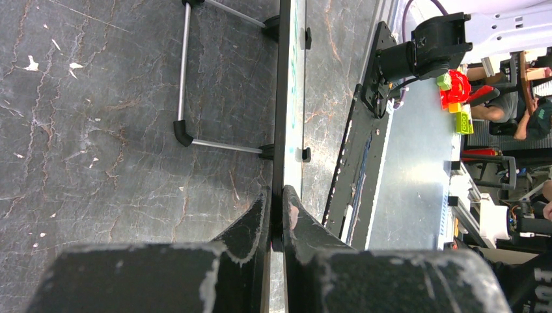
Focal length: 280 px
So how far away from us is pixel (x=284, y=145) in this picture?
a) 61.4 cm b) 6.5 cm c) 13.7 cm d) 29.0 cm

c)

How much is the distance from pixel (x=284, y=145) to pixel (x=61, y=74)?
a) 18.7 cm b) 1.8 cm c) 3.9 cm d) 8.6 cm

a)

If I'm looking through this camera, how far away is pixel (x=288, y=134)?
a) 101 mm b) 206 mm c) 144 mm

c)

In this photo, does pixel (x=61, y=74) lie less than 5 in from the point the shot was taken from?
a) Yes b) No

b)

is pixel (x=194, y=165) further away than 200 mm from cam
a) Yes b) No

a)

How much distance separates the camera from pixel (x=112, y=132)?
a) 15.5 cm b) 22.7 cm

b)

